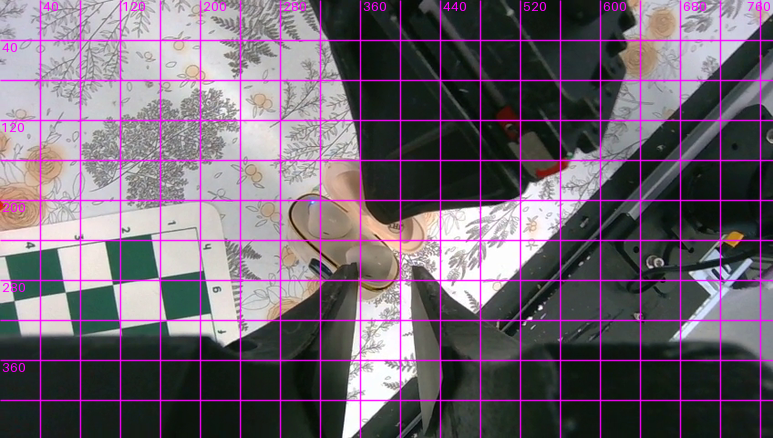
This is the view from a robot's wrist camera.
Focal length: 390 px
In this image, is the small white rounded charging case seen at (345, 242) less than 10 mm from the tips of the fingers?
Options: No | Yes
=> No
